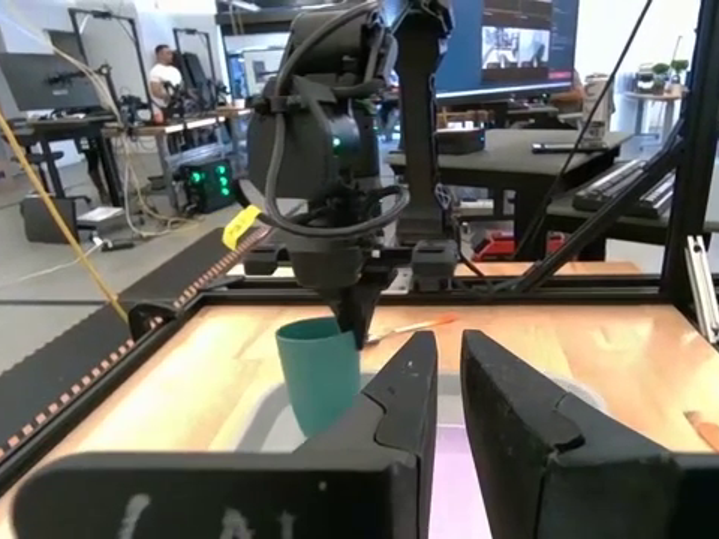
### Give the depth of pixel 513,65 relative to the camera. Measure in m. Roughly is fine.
About 1.27 m

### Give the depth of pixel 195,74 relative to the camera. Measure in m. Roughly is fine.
About 5.20 m

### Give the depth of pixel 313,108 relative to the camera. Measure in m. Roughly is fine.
About 0.32 m

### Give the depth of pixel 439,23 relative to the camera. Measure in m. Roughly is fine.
About 0.55 m

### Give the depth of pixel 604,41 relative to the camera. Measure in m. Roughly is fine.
About 4.42 m

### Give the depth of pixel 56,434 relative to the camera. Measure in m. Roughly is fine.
About 0.52 m

